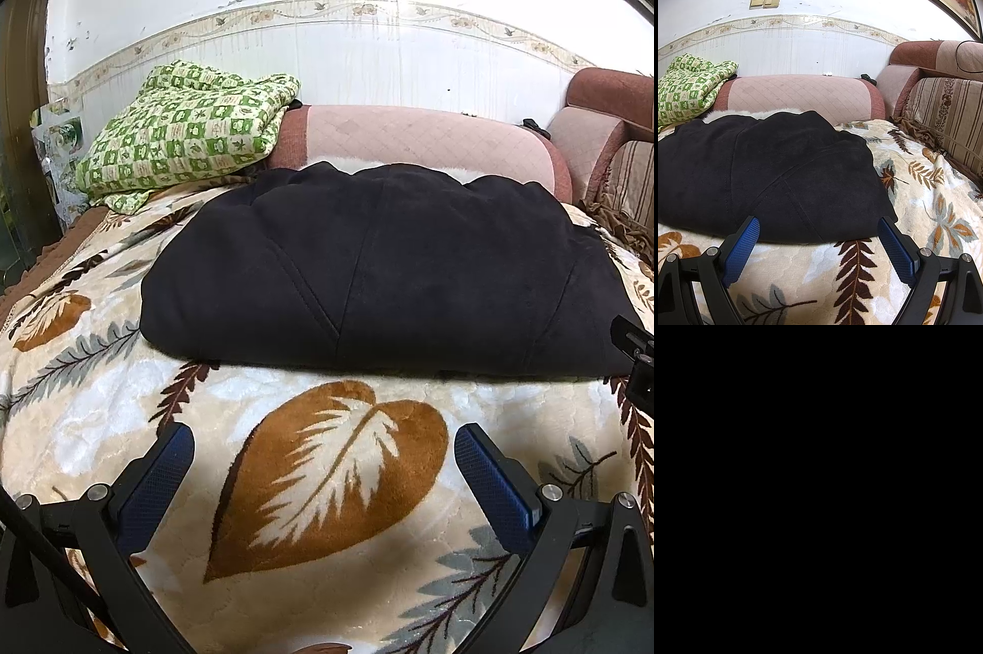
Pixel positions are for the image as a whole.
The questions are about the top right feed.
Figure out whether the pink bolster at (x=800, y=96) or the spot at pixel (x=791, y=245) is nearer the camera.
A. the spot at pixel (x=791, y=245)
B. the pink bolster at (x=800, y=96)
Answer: A.
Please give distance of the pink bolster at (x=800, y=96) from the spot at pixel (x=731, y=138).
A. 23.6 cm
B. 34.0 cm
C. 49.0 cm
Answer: C.
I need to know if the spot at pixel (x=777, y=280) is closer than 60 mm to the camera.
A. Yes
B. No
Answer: B.
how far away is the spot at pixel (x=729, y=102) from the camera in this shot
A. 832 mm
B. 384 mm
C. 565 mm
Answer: C.
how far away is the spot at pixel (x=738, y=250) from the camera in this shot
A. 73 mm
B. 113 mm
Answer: A.
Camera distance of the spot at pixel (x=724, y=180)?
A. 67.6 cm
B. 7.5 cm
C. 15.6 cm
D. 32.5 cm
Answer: C.
